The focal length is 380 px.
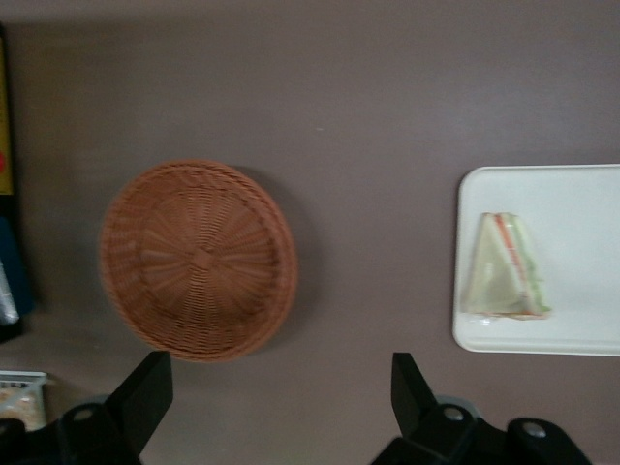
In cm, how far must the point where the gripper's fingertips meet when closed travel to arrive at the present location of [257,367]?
46.9

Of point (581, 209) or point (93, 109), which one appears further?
point (93, 109)

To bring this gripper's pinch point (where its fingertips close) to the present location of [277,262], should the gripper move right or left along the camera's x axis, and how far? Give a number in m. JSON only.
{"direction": "left", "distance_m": 0.039}

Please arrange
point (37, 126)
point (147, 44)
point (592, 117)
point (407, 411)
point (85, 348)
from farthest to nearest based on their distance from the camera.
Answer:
1. point (85, 348)
2. point (37, 126)
3. point (147, 44)
4. point (592, 117)
5. point (407, 411)

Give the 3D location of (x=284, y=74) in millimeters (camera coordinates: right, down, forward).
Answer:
(-39, -227, 521)

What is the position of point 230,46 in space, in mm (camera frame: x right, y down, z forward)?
(-116, -269, 524)

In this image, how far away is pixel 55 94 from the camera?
22.30 inches

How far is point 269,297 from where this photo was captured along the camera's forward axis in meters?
0.551

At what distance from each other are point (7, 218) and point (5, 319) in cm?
16.6

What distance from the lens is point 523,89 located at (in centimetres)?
48.7

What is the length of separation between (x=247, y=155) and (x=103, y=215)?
0.254 m

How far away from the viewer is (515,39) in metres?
0.479

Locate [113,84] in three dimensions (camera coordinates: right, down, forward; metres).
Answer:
(-0.295, -0.226, 0.553)

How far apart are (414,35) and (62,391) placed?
80.0 cm

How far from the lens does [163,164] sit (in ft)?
1.667

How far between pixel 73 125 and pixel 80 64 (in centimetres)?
9.0

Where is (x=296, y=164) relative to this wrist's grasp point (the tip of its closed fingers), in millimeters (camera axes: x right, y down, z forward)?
(-10, -157, 375)

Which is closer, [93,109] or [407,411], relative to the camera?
[407,411]

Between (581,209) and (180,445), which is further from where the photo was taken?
(180,445)

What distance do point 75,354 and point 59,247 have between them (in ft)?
0.608

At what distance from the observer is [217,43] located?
526mm

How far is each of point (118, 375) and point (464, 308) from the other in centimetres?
57.1

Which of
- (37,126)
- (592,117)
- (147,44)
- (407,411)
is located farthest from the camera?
(37,126)

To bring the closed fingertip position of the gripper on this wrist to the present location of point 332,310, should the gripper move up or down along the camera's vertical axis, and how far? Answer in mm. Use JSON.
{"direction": "down", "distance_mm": 58}

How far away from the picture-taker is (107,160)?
573 mm

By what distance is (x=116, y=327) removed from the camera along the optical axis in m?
0.619

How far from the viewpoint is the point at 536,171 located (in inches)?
19.65
